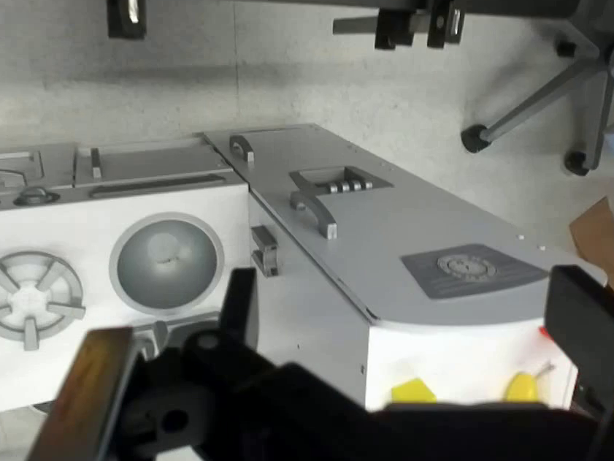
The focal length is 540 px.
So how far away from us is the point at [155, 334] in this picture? 804 millimetres
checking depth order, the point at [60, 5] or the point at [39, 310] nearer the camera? the point at [39, 310]
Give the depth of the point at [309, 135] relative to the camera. 1095 millimetres
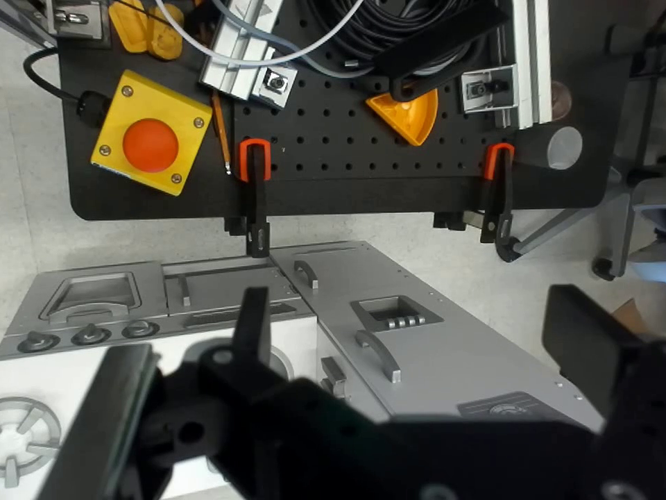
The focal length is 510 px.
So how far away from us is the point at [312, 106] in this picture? 482 millimetres
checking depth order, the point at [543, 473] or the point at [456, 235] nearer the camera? the point at [543, 473]
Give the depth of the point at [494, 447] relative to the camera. 91 millimetres
